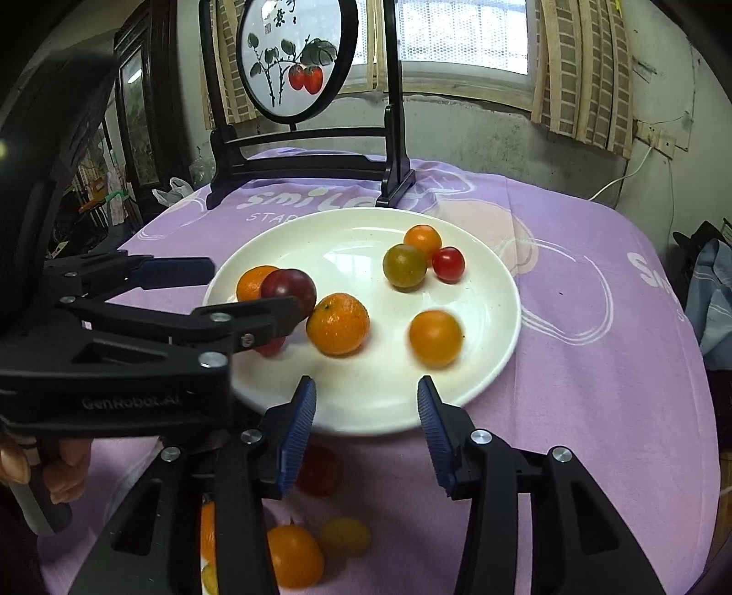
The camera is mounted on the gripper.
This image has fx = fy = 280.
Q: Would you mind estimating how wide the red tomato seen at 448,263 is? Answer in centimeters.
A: 2.9 cm.
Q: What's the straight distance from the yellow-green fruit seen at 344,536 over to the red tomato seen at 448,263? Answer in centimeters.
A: 21.9 cm.
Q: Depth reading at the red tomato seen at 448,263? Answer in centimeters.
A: 23.8 cm.
